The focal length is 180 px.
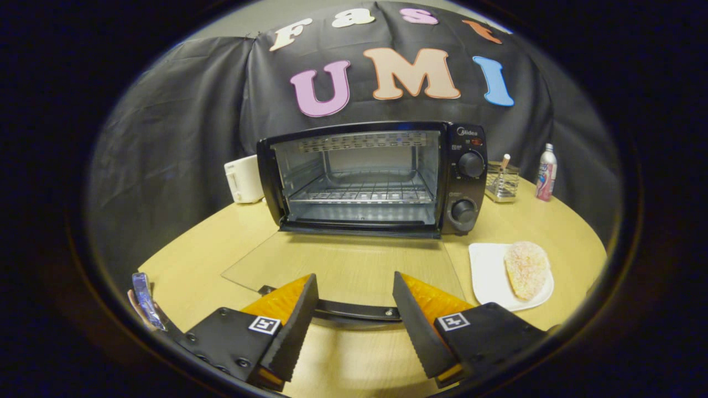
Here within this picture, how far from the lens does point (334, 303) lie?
14.4cm

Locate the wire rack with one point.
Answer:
[362, 193]

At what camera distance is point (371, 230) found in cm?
27.4

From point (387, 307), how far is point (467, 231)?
20.8 cm

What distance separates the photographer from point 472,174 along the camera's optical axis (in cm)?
19.4

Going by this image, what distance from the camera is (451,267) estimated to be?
21.2 cm

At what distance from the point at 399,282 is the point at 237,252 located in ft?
0.98

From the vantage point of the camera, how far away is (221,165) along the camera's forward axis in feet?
2.21

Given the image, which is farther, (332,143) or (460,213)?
(332,143)

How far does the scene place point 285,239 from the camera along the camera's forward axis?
11.96 inches

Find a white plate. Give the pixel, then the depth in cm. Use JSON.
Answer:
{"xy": [489, 271], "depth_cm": 18.2}

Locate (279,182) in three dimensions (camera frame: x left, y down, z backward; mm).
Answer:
(130, -44, -275)

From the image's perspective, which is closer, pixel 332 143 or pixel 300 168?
pixel 332 143

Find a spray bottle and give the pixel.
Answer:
(546, 172)

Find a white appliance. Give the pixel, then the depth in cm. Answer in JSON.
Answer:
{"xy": [243, 179], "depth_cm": 46.4}

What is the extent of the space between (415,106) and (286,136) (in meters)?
0.55

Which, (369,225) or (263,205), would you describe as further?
(263,205)

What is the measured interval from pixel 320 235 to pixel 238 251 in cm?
16.7

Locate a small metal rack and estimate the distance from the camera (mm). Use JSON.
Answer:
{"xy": [501, 185], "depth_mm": 359}

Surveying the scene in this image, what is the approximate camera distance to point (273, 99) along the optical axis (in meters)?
0.65

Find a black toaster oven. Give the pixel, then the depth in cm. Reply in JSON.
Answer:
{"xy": [376, 176], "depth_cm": 43.7}

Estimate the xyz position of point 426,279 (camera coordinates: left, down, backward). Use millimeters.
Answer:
(-86, 107, -199)

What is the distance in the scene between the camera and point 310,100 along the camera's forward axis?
633mm
